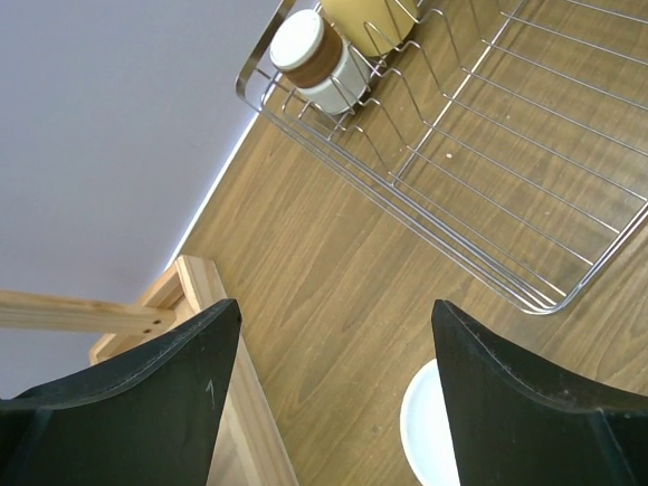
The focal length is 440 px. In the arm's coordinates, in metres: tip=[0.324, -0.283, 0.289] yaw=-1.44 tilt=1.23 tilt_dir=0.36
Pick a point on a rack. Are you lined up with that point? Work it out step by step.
Rack: at (535, 117)
Going straight down, the gripper lands at: (517, 352)
Error right in the picture: about 0.041 m
Error up in the picture: about 0.209 m
Picture right, in the arm's axes = (cos(yaw), sin(yaw)) = (cos(-1.44), sin(-1.44)) = (0.130, -0.991)
Picture up, in the arm's axes = (-sin(yaw), cos(yaw)) = (0.991, 0.130)
Move = error right * picture right + error up * picture up = 0.041 * (0.130, -0.991) + 0.209 * (0.991, 0.130) = (0.212, -0.013) m
Target = tip + move = (0.324, -0.283) + (0.212, -0.013) = (0.536, -0.296) m
Length of the move = sqrt(0.212^2 + (-0.013)^2) = 0.212 m
Lined up (within 0.02 m)? 0.212 >= 0.02, so no
